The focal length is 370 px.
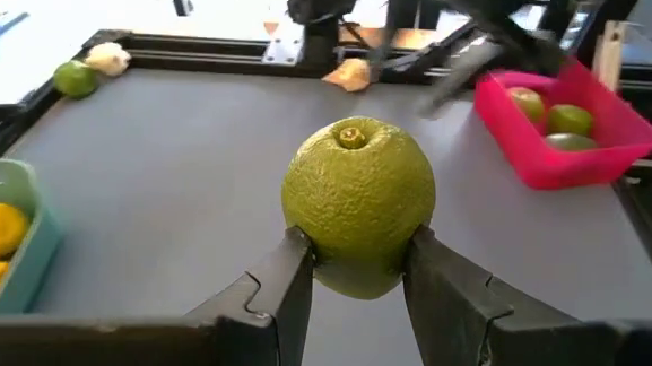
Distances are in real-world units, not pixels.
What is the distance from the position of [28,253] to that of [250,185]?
202mm

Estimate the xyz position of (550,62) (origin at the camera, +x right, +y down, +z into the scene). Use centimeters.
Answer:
(16.3, -8.7, 26.2)

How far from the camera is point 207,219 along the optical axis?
37.8 centimetres

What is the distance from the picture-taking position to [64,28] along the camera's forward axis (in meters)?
2.427

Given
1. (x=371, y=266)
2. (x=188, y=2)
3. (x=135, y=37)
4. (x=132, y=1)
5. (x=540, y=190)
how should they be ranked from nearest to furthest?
(x=371, y=266), (x=540, y=190), (x=135, y=37), (x=188, y=2), (x=132, y=1)

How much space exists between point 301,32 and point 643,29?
2.736 meters

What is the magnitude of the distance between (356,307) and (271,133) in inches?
9.66

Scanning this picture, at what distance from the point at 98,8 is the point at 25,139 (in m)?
2.753

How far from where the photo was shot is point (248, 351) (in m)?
0.046

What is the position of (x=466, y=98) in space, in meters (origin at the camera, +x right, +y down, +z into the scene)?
(0.199, -0.119, 0.515)

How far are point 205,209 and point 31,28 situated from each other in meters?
2.957

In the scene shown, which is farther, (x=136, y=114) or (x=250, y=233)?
(x=136, y=114)

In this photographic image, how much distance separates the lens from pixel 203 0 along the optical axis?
2.657 metres

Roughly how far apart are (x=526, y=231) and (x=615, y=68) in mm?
260

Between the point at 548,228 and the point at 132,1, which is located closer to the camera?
the point at 548,228

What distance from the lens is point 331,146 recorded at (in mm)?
102

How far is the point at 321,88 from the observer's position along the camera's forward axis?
532 millimetres

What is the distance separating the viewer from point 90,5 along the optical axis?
2.645m

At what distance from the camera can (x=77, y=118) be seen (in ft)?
1.589

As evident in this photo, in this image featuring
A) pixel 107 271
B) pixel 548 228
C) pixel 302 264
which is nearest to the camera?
pixel 302 264

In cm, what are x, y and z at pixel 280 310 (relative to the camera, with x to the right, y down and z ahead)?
(-0.8, 2.1, 6.2)

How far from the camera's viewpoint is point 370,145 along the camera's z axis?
10.0 centimetres

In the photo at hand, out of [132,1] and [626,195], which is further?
[132,1]
